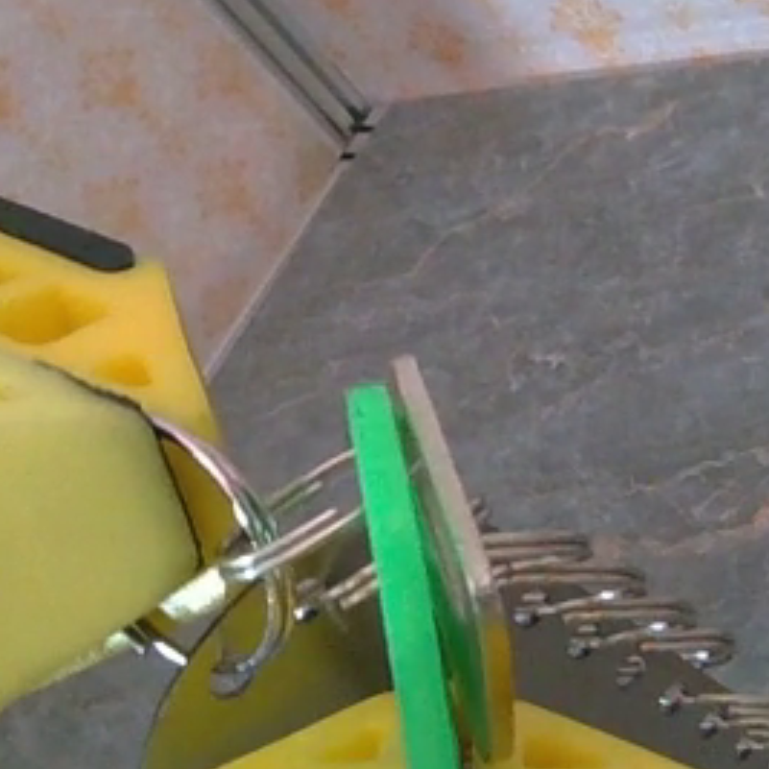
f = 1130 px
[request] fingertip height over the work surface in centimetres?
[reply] 31.1 centimetres
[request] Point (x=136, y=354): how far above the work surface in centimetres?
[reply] 33.9 centimetres
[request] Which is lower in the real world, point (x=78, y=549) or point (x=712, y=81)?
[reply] Point (x=712, y=81)
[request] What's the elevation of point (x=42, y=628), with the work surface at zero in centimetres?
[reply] 34.0 centimetres
